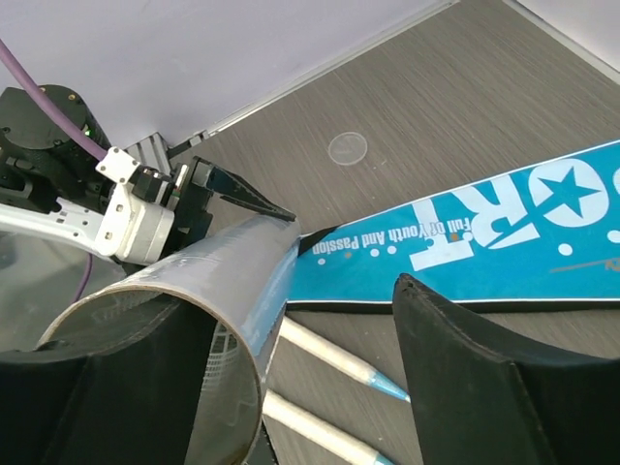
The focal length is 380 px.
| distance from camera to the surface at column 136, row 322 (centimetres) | 9.0 |
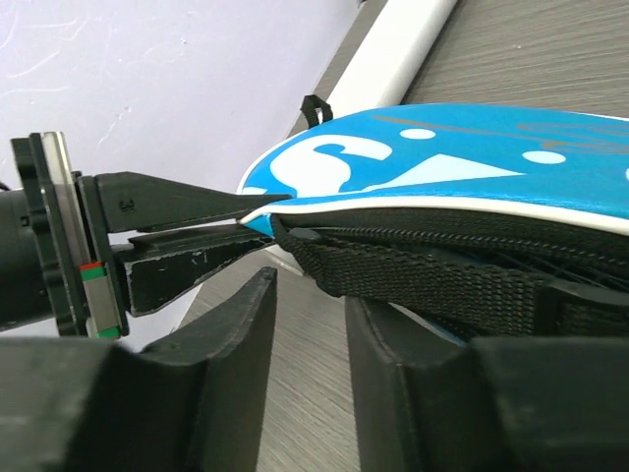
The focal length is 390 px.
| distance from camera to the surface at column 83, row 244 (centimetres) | 13.8 |
